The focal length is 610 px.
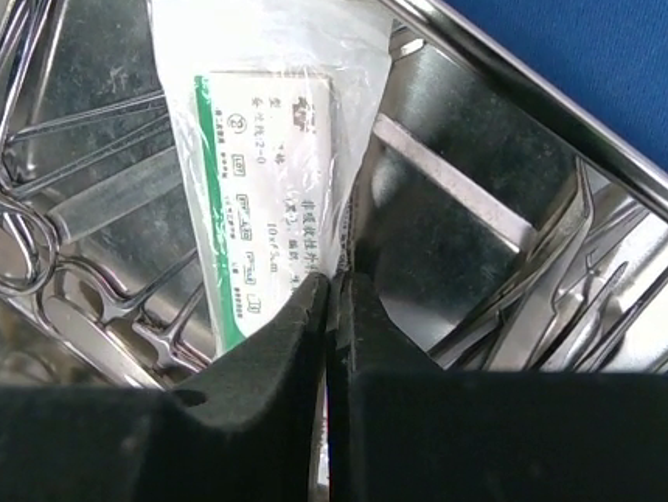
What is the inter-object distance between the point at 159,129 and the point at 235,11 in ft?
0.133

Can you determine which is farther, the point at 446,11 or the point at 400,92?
the point at 400,92

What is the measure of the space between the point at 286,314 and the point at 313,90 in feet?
0.161

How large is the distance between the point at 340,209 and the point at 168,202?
0.164ft

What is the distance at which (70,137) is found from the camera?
0.537 ft

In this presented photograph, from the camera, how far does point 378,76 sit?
127 mm

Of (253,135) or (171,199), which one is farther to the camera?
(171,199)

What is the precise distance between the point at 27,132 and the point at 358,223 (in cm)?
9.3

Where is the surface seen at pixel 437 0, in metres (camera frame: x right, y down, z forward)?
(0.015, -0.037, 0.088)

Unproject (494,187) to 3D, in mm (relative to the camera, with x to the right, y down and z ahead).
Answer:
(37, -15, 138)

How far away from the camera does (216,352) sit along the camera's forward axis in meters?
0.176

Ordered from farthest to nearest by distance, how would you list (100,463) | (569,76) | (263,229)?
(263,229) > (569,76) > (100,463)

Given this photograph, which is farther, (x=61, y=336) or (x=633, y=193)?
(x=61, y=336)

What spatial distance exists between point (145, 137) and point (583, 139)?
0.360ft

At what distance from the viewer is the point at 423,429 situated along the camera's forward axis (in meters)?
0.032

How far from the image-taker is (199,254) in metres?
0.160

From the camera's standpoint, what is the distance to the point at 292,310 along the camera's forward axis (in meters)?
0.114

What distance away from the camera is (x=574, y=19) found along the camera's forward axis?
118 millimetres

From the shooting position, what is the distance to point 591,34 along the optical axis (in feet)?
0.388

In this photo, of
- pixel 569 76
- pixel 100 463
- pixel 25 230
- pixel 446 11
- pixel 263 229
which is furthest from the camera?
pixel 25 230

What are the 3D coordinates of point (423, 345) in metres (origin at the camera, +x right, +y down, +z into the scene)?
(0.023, 0.024, 0.159)

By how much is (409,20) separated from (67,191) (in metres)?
0.118

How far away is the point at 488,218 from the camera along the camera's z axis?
0.141 m
